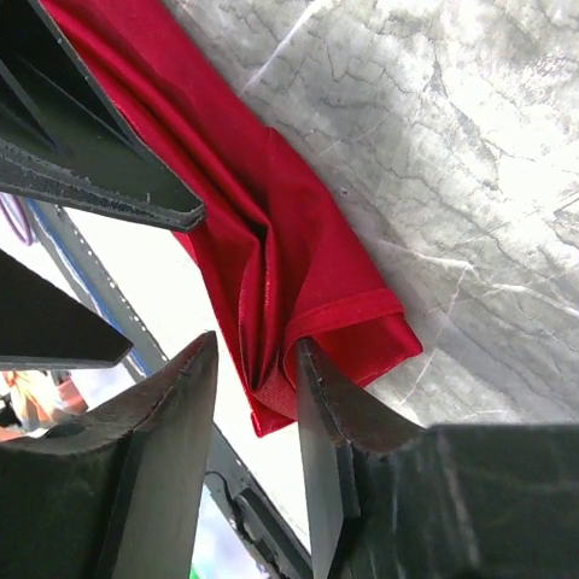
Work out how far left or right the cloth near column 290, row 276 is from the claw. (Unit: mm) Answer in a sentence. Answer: My estimate is 11mm right.
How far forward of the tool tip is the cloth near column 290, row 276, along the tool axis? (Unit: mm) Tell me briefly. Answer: Approximately 23mm.
